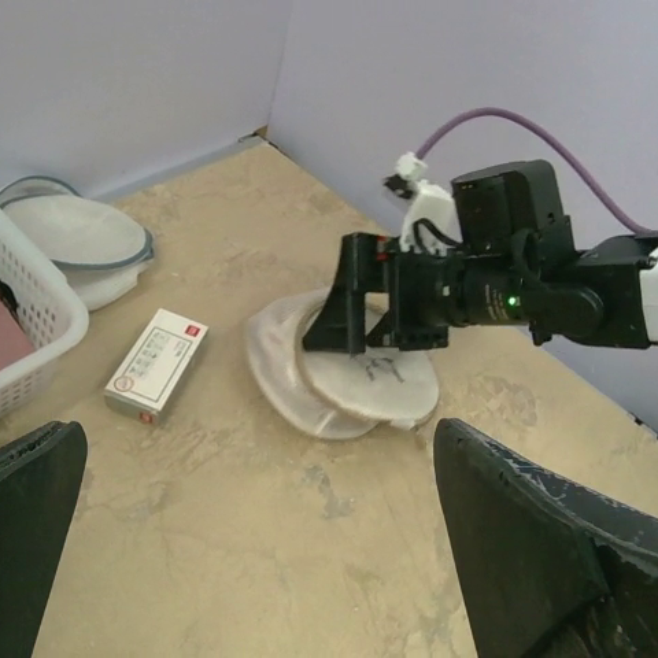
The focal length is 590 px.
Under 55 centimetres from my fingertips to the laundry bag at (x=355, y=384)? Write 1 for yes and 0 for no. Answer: 1
